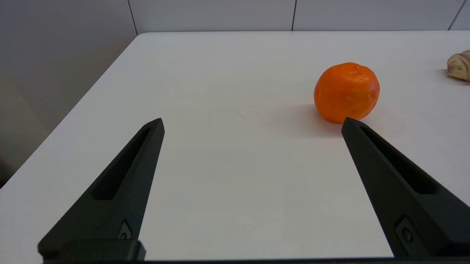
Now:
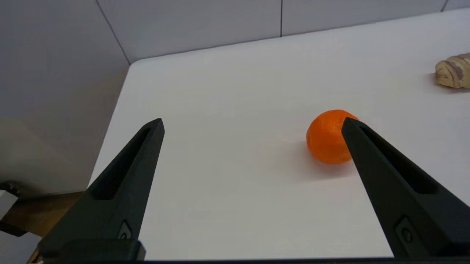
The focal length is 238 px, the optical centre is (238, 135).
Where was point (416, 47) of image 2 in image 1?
[425, 50]
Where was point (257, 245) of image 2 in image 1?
[247, 188]
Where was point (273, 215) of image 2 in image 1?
[269, 163]
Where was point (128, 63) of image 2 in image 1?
[136, 33]
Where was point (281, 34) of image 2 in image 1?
[292, 29]
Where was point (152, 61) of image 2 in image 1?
[161, 35]
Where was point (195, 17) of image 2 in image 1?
out of view
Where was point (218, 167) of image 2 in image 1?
[213, 117]
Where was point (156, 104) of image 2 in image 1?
[157, 65]
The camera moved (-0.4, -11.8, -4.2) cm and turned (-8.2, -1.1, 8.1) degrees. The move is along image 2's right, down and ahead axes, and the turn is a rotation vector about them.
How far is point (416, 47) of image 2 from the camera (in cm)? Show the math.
Same point in image 1: (425, 50)
Lens distortion: small
Without the rotation = (425, 50) rotated by (8.2, 1.1, -8.1) degrees = (429, -22)
Disparity in y = -22 − 47 = -69 px
Pixels from centre = -22 − 135 = -157 px
Depth = (focal length × move down − pixels from centre × move ahead) / disparity = (238 × (-11.8) − (-157) × (-4.2)) / (-69) = (-2808.4 − 659.4) / (-69) = -3467.8 / (-69) = 50.3 cm
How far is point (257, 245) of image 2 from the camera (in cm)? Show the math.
Same point in image 1: (247, 188)
Lens distortion: small
Without the rotation = (247, 188) rotated by (8.2, 1.1, -8.1) degrees = (256, 151)
Disparity in y = 151 − 245 = -94 px
Pixels from centre = 151 − 135 = 16 px
Depth = (focal length × move down − pixels from centre × move ahead) / disparity = (238 × (-11.8) − 16 × (-4.2)) / (-94) = (-2808.4 − (-67.2)) / (-94) = -2741.2 / (-94) = 29.2 cm
